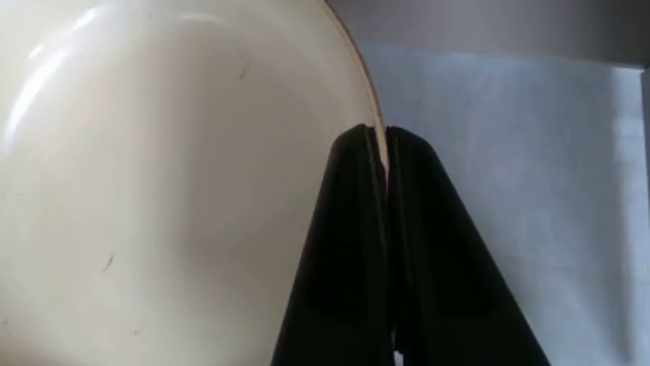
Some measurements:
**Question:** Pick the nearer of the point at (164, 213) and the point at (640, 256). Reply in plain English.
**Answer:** Between the point at (640, 256) and the point at (164, 213), the nearer to the camera turns out to be the point at (164, 213).

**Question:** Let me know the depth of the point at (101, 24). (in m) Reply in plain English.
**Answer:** The photo places the point at (101, 24) at a depth of 0.174 meters.

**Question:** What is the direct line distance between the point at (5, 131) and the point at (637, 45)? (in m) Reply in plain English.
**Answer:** The point at (5, 131) and the point at (637, 45) are 0.560 meters apart.

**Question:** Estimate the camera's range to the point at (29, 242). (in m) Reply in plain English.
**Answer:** The point at (29, 242) lies at roughly 0.184 meters from the camera.

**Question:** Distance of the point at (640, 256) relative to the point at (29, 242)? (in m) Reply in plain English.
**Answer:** The distance from the point at (29, 242) to the point at (640, 256) is 0.677 meters.

